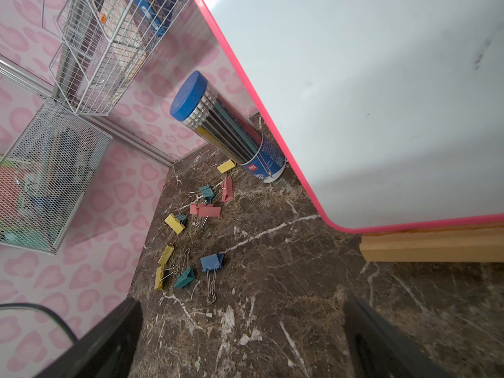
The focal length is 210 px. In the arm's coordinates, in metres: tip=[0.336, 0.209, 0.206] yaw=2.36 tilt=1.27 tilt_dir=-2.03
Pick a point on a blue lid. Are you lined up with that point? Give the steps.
Blue lid: pixel (187, 99)
Going straight down, the gripper lands at: (381, 343)
Error right in the image ~ -0.073 m
Error up in the image ~ 0.229 m
Image right, in the arm's axes = (cos(yaw), sin(yaw)) = (cos(2.36), sin(2.36)) = (-0.710, 0.704)
Image up, in the arm's axes = (-sin(yaw), cos(yaw)) = (-0.704, -0.710)
Move = error right * image right + error up * image up = -0.073 * (-0.710, 0.704) + 0.229 * (-0.704, -0.710) = (-0.109, -0.214) m
New position = tip + move = (0.336, 0.209) + (-0.109, -0.214) = (0.227, -0.005) m
Distance to move = sqrt((-0.109)**2 + (-0.214)**2) = 0.240 m
Lined up (within 0.02 m)? 0.240 >= 0.02, so no
